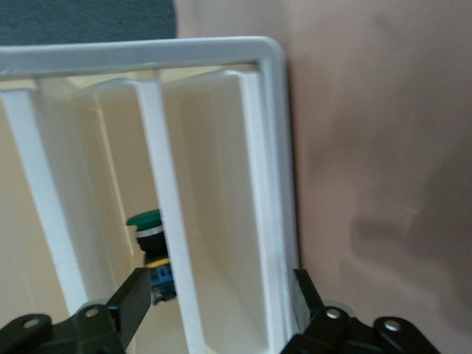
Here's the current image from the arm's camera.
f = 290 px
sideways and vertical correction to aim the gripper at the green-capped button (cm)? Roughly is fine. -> Left: 8 cm, up: 1 cm.
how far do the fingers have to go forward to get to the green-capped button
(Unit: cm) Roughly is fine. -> 11 cm.
